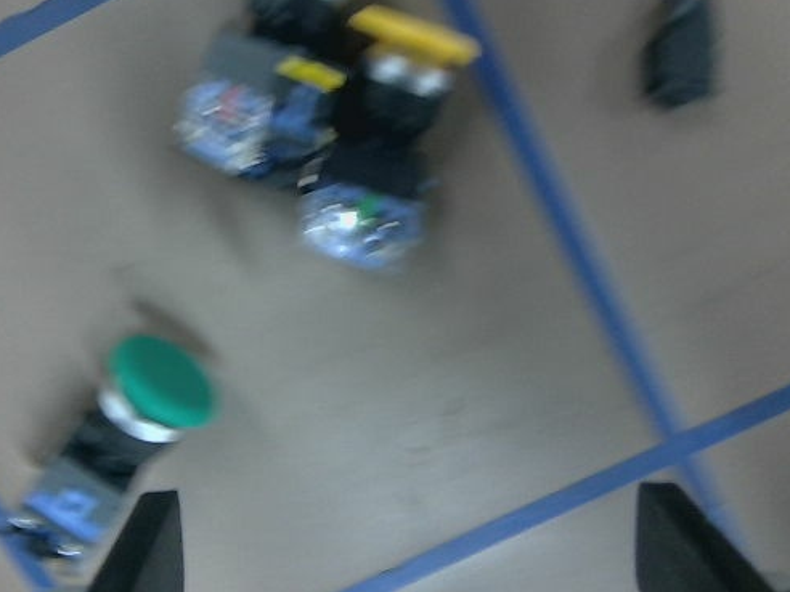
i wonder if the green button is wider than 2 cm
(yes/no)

yes

